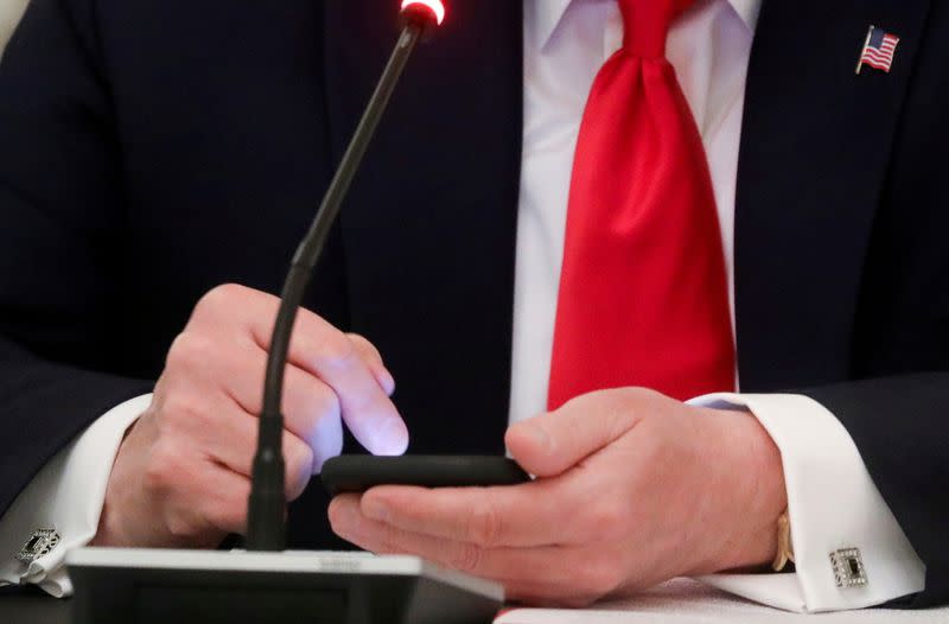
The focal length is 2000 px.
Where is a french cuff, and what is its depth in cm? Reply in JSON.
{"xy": [825, 515], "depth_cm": 85.1}
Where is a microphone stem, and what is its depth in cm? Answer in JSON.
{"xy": [293, 298], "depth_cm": 71.6}
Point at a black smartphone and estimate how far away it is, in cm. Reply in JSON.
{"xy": [418, 472], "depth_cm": 75.2}
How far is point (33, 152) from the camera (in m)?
1.126
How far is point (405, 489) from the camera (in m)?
0.752
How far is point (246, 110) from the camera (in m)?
1.120
